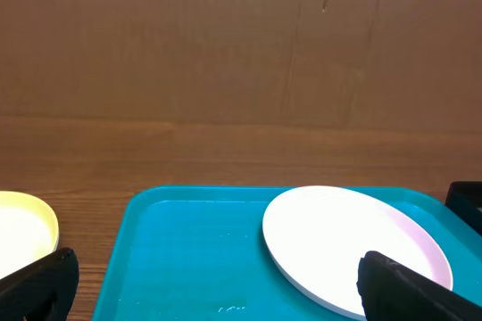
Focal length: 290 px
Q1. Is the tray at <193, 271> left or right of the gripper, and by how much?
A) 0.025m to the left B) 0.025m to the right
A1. A

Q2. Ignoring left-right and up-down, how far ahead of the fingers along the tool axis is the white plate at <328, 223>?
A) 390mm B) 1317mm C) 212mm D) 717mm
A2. C

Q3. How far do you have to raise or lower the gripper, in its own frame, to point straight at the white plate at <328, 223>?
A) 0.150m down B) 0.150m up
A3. A

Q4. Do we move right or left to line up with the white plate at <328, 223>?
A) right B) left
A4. A

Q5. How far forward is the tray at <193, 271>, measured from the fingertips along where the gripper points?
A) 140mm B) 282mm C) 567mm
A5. A

